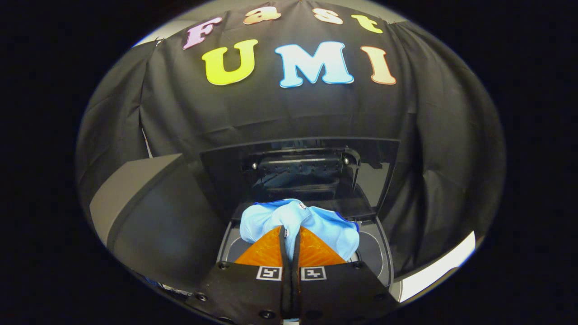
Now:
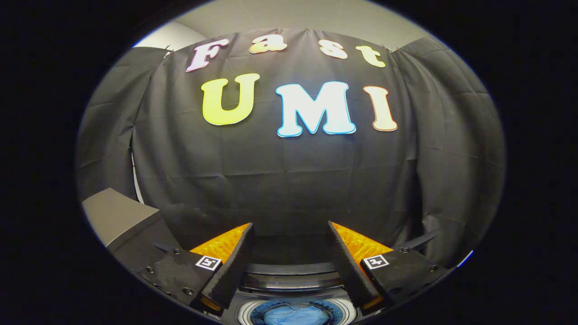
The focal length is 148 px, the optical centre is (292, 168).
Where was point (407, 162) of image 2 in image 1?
[408, 115]
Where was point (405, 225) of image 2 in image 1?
[407, 179]
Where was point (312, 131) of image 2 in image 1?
[312, 81]
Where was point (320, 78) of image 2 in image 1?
[317, 39]
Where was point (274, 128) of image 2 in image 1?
[276, 81]
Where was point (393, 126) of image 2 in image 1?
[392, 81]
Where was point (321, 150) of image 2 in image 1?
[322, 97]
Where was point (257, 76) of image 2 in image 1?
[255, 41]
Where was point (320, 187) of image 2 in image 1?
[323, 131]
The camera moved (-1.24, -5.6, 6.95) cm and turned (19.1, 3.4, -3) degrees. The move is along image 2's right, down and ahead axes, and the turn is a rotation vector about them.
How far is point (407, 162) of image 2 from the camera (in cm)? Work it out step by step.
Match in image 1: (408, 115)
Lens distortion: too large to triangulate
Depth ≈ 64.6 cm
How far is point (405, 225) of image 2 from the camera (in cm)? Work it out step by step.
Match in image 1: (407, 179)
Lens distortion: too large to triangulate
Depth ≈ 68.2 cm
